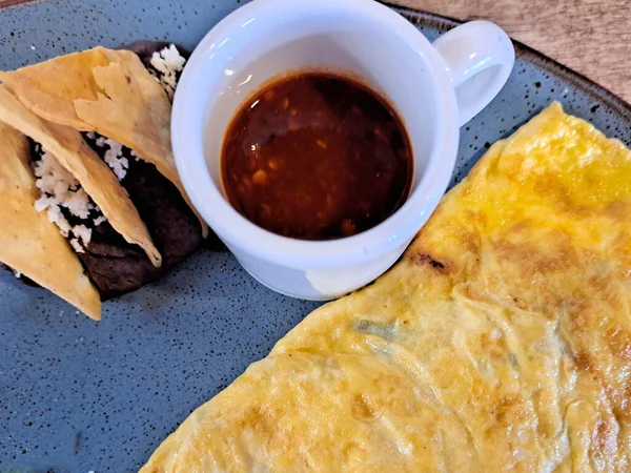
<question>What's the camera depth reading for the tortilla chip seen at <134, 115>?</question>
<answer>Roughly 23.5 centimeters from the viewpoint.</answer>
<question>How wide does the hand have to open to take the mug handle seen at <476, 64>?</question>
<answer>The mug handle seen at <476, 64>: about 1.6 centimeters.</answer>
